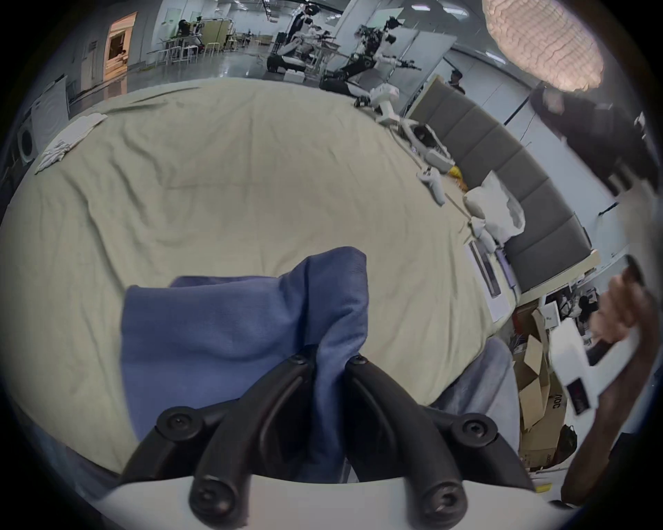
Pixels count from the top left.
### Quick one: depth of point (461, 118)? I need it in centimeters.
61.6cm

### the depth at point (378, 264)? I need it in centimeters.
27.2cm

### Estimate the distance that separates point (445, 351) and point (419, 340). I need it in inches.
2.4in

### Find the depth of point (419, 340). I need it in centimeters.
23.8cm

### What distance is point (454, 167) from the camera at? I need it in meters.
0.660m

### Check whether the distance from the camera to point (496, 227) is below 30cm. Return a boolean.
false

